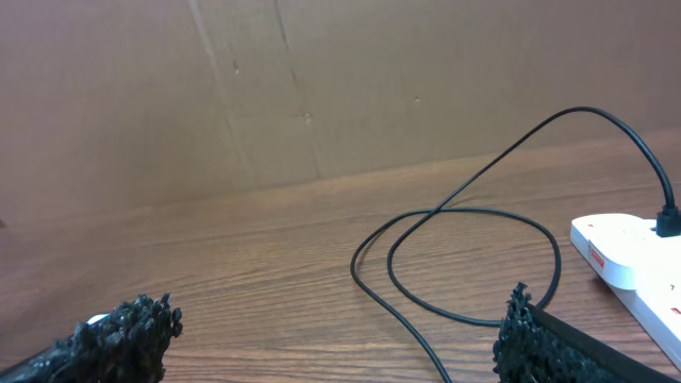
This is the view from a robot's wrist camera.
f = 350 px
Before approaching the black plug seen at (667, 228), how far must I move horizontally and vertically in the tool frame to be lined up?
0.243 metres to the right, then 0.060 metres down

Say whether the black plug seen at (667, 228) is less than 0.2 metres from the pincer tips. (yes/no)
no

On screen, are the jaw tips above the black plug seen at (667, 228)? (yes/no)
no

